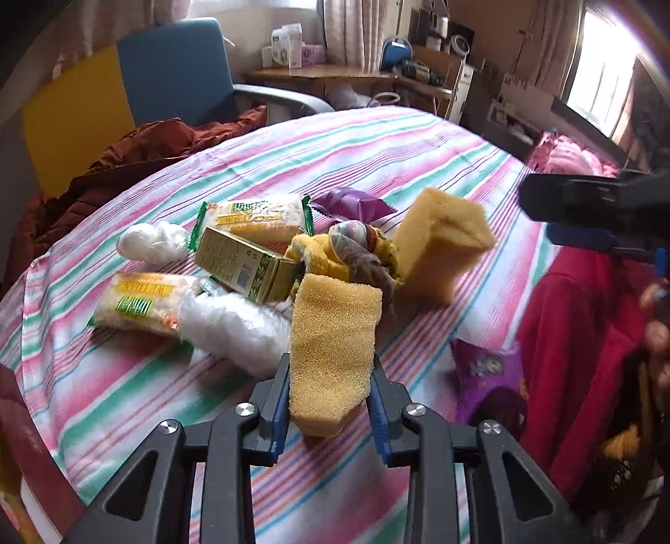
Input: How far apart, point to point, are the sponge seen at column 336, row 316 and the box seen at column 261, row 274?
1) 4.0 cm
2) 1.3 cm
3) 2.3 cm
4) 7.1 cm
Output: 4) 7.1 cm
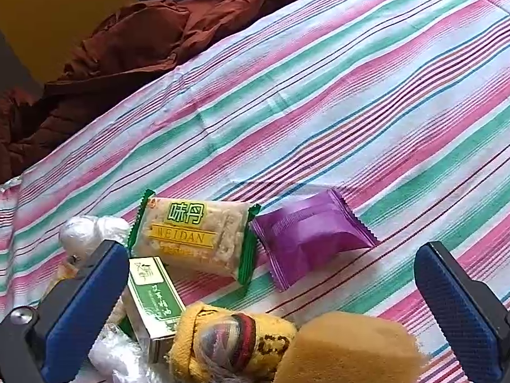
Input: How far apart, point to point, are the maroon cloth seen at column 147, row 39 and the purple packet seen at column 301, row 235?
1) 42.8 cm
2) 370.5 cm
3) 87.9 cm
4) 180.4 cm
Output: 1) 42.8 cm
